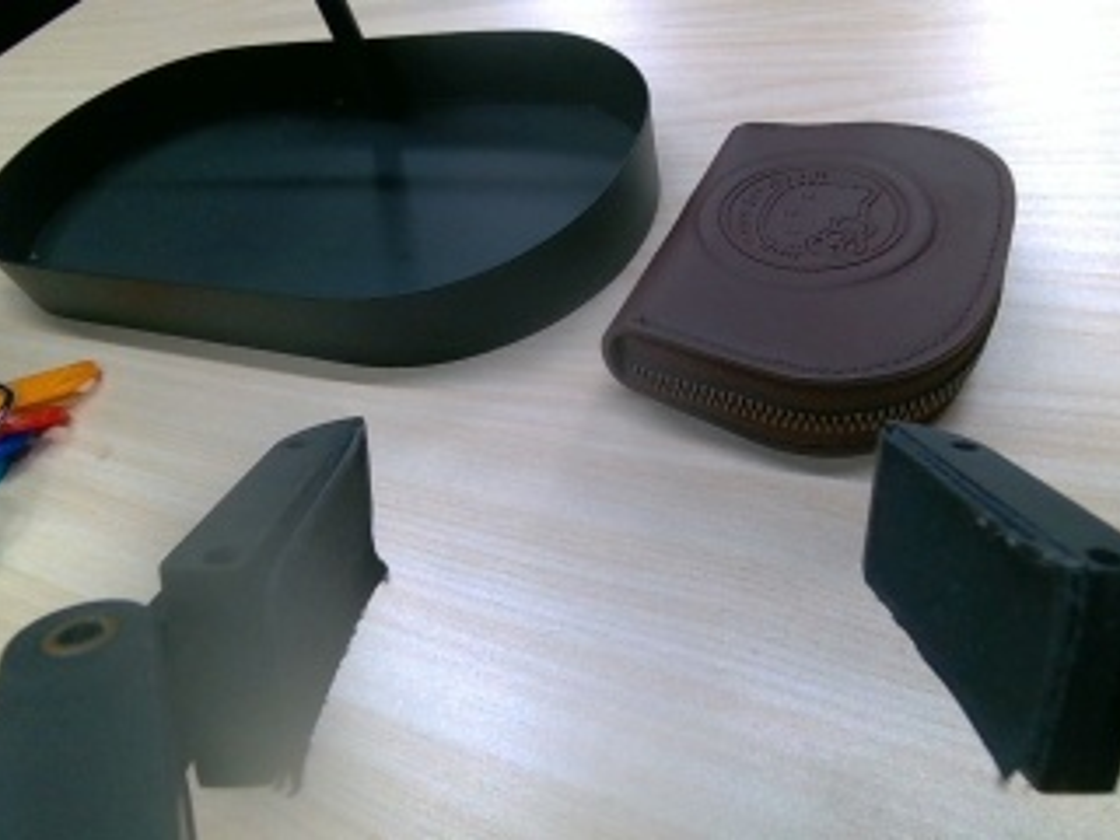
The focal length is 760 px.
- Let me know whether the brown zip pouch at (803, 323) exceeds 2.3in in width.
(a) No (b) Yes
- b
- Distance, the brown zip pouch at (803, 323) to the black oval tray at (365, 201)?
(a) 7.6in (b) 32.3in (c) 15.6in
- a
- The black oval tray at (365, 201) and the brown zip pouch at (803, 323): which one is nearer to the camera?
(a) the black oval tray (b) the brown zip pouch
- b
